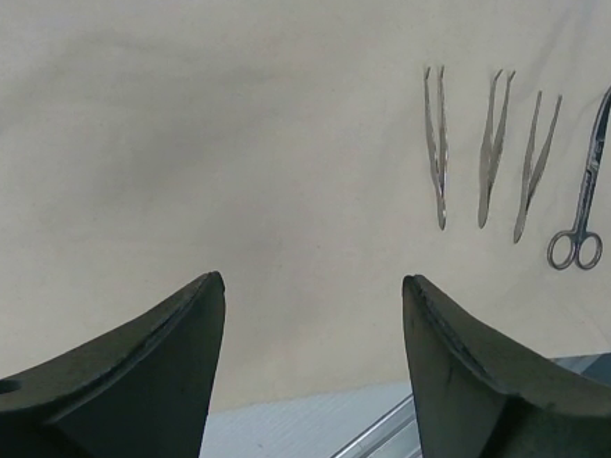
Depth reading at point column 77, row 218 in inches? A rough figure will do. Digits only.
11

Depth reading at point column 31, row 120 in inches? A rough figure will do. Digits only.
10

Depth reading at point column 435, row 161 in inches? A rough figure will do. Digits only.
13

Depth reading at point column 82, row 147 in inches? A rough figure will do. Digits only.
11

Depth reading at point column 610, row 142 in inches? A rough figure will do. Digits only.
15

